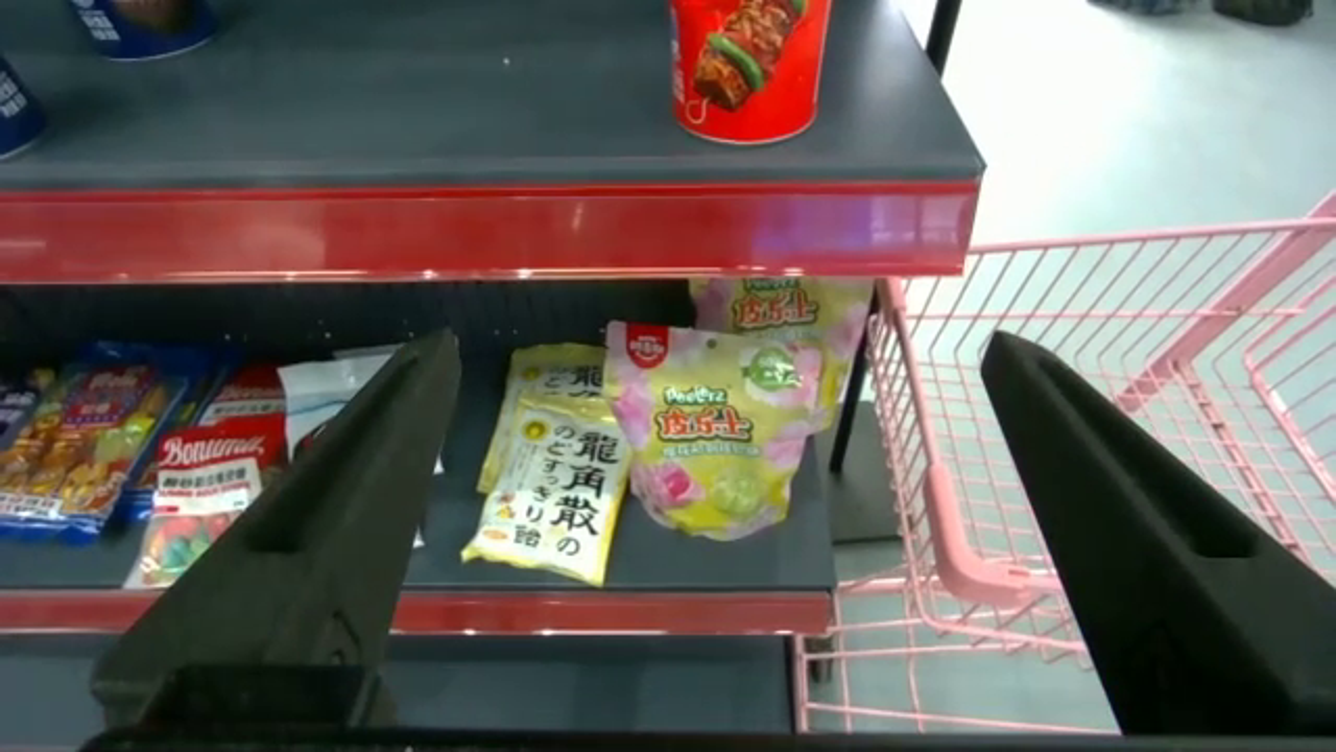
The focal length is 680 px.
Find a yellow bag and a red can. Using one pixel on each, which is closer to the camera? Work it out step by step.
Yellow bag: at (564, 471), depth ≈ 66.7 cm
Red can: at (750, 63), depth ≈ 27.0 cm
Compare the depths: 27.0 < 66.7
Closer to the camera: red can
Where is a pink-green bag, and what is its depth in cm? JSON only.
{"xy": [708, 418], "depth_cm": 56.0}
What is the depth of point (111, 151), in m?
0.30
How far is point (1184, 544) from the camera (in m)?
0.08
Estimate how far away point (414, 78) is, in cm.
35.3
